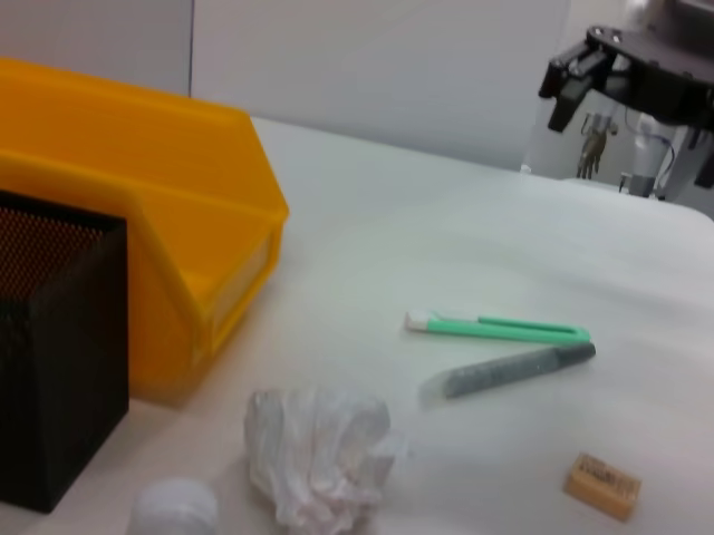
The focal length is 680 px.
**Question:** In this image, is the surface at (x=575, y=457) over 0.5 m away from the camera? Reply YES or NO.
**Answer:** NO.

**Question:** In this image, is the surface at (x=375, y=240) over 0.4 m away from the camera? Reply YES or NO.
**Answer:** YES.

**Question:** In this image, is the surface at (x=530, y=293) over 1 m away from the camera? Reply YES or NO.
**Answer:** NO.

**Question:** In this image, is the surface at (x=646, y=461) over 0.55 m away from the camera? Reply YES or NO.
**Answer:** NO.

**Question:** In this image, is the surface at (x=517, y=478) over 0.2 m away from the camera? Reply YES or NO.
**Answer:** YES.

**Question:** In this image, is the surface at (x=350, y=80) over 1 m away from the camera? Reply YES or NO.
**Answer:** NO.

